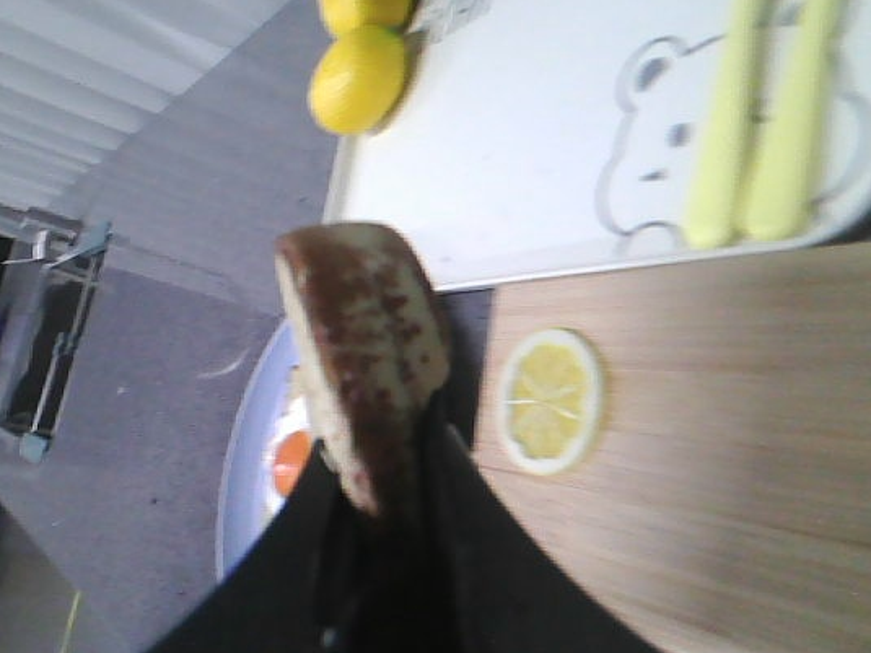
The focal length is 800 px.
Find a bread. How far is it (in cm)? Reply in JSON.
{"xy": [372, 337], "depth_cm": 10.1}
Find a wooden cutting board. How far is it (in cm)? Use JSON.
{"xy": [726, 513], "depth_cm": 24.8}
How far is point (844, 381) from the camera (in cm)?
23.0
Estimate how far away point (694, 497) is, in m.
0.258
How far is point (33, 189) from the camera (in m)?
1.677
